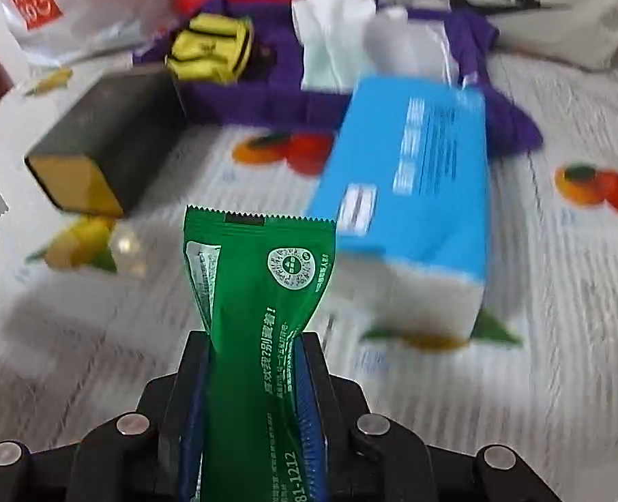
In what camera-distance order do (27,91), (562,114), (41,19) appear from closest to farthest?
(562,114) < (41,19) < (27,91)

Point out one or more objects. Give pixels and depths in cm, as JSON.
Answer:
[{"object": "green packet", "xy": [262, 354], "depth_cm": 11.7}]

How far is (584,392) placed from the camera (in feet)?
0.581

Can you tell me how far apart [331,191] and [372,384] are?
9.6cm

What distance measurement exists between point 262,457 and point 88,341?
169mm

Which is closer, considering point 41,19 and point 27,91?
point 41,19

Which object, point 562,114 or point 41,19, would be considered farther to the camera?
point 41,19

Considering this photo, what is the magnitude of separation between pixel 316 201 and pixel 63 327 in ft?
0.574

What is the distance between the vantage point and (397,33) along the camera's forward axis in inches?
12.72

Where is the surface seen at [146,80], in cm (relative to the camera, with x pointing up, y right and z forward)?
(13.4, -12.4, 29.1)

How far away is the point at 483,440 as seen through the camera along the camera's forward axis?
17.2cm

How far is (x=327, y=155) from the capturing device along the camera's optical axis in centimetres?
30.6

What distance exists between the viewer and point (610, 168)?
27.5 cm

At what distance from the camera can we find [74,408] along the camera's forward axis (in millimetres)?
195

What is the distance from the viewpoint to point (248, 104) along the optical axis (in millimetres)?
320

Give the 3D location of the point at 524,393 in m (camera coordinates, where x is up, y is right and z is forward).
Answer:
(-0.071, 0.110, 0.183)

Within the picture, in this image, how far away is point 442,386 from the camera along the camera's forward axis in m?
0.192

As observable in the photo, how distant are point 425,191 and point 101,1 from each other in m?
0.482
